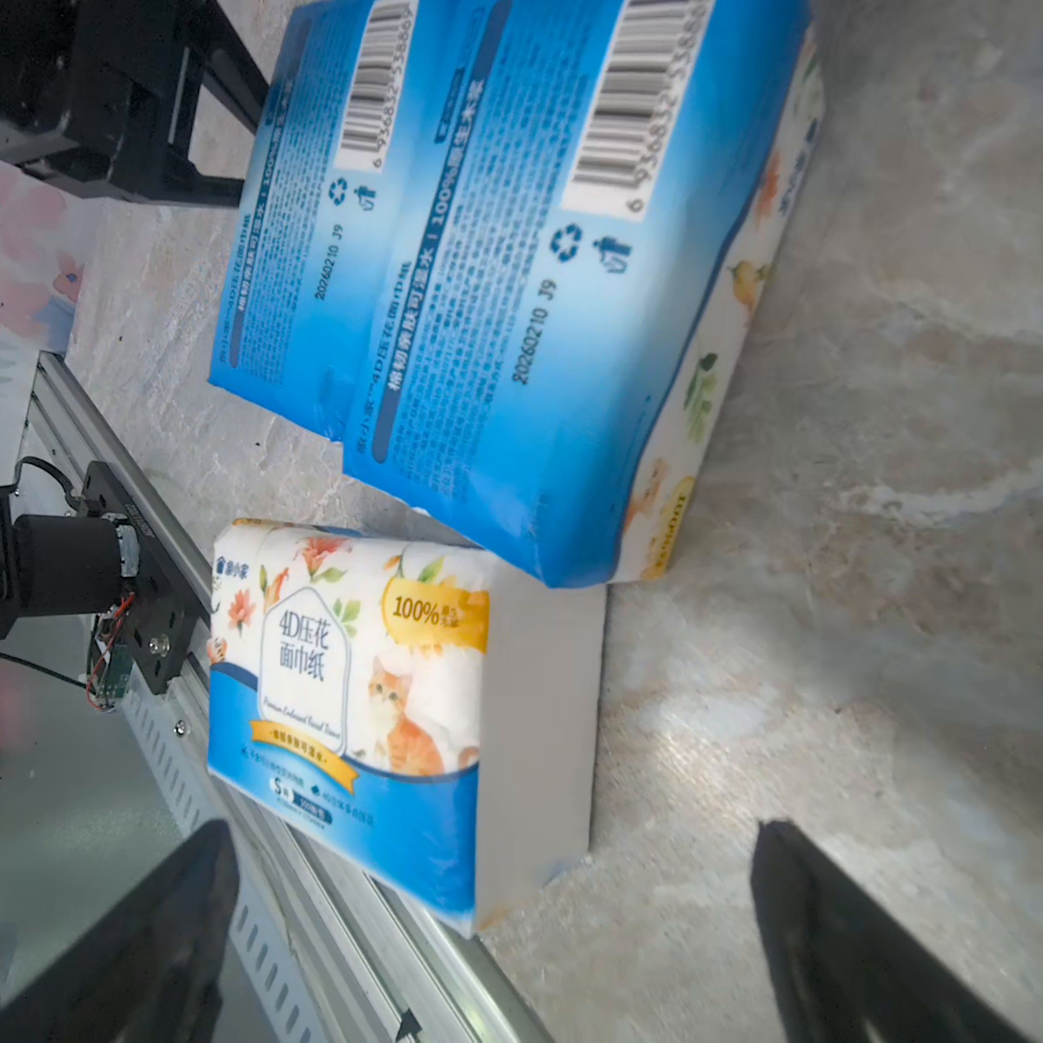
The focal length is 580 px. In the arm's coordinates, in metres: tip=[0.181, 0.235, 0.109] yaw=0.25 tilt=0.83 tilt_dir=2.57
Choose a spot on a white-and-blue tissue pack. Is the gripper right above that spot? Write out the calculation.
White-and-blue tissue pack: pixel (523, 171)
Where the gripper would land: (714, 733)
Offset right in the image ≈ -0.016 m
Offset up in the image ≈ 0.131 m
Image right, in the arm's axes = (cos(yaw), sin(yaw)) = (cos(0.25), sin(0.25)) = (0.969, 0.247)
Image up, in the arm's axes = (-sin(yaw), cos(yaw)) = (-0.247, 0.969)
Move = offset right · image right + offset up · image up = -0.016 · (0.969, 0.247) + 0.131 · (-0.247, 0.969) = (-0.048, 0.123) m
Target = tip + move = (0.181, 0.235) + (-0.048, 0.123) = (0.133, 0.358) m
Distance to move = √((-0.048)² + 0.123²) = 0.132 m
Lined up (within 0.02 m)? 0.132 ≥ 0.02, so no
